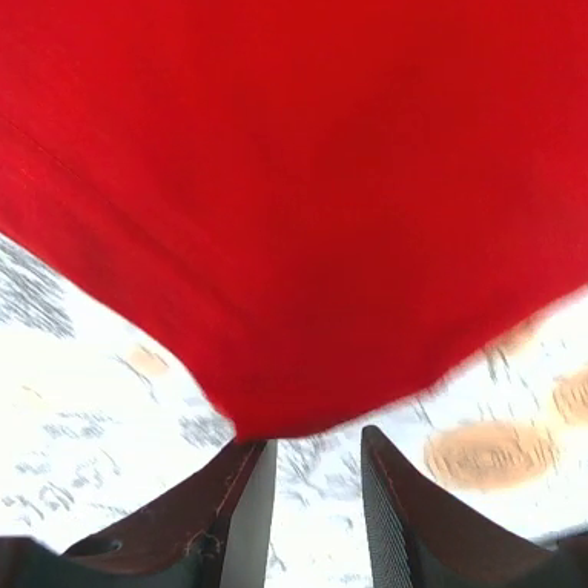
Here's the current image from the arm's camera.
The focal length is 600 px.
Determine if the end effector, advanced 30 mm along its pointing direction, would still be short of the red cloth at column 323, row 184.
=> no
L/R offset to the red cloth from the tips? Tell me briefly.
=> About 2 mm right.
